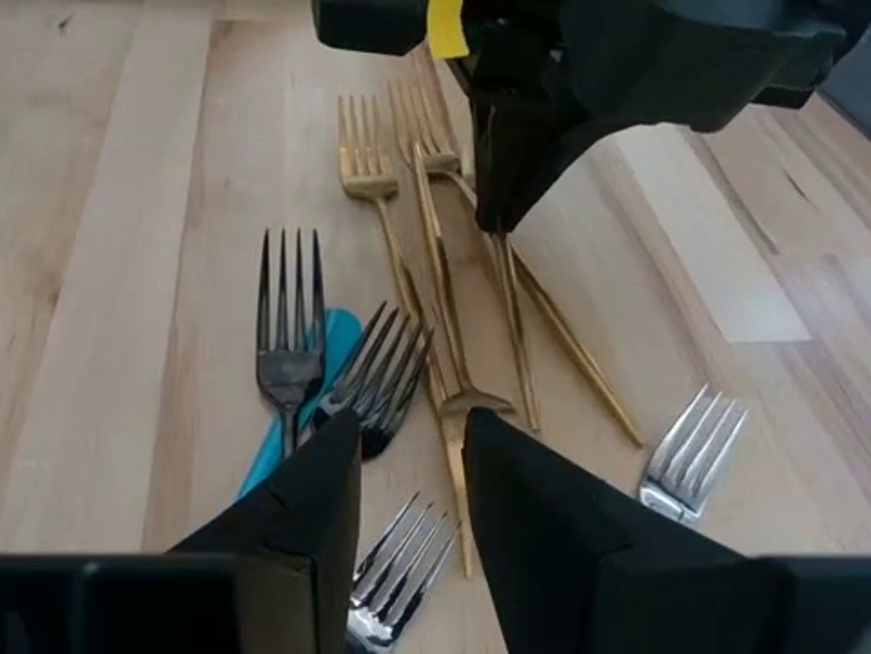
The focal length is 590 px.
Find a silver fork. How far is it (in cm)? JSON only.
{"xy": [695, 447], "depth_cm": 21.7}
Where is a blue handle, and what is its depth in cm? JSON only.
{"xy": [343, 327], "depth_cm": 23.3}
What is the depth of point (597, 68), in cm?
15.4
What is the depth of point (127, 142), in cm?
29.6
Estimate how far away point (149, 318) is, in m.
0.233
